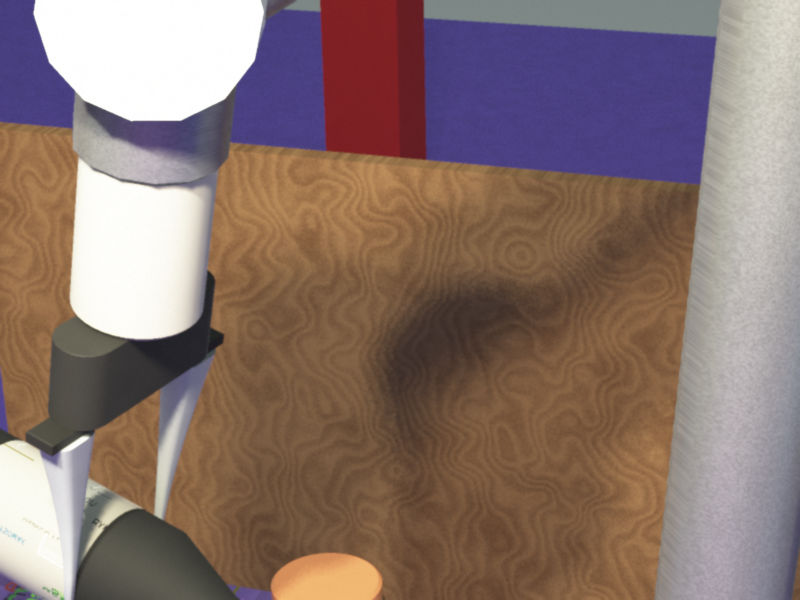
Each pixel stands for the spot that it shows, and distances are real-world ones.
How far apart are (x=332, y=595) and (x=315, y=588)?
0.01m

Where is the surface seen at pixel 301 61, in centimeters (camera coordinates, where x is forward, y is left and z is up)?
(527.4, 28.9, 69.9)

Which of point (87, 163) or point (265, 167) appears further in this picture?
point (265, 167)

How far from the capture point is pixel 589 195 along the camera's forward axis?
4.716 ft

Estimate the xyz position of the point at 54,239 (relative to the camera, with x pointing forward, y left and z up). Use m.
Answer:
(1.626, 0.312, 0.055)

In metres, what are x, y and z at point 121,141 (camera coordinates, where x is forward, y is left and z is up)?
(0.694, 0.107, 0.061)

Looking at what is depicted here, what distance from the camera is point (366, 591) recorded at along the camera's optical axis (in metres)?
1.06

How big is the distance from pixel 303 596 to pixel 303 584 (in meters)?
0.01

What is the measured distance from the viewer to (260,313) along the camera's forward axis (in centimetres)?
158.3

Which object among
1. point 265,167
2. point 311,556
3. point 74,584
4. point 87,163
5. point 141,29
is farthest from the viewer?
point 265,167

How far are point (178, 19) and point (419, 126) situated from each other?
3222mm

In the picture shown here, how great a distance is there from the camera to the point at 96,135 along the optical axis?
0.70 metres

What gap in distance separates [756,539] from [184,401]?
0.27 metres

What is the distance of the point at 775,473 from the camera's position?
2.600 ft

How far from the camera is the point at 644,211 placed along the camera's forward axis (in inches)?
56.19

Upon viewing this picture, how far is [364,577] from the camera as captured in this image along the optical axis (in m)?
1.08

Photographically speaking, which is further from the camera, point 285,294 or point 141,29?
point 285,294

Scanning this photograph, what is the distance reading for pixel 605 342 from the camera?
4.862 ft

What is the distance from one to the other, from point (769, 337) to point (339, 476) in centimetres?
89.3

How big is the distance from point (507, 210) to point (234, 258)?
25.7cm

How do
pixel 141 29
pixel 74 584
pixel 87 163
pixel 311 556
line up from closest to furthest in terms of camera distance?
pixel 141 29, pixel 87 163, pixel 74 584, pixel 311 556

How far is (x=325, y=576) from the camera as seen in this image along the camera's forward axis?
107.8 centimetres

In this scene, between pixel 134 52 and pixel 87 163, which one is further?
pixel 87 163
